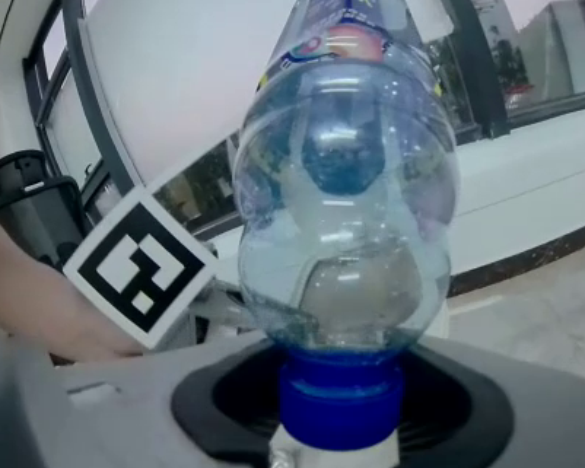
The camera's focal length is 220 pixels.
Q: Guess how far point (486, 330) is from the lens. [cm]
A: 41.4 centimeters
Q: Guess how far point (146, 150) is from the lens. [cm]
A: 105.8 centimeters
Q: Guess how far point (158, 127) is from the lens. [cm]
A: 97.2 centimeters
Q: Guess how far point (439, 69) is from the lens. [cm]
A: 55.6 centimeters
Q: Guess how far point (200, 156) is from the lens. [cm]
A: 99.3 centimeters
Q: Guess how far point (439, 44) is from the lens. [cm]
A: 50.6 centimeters
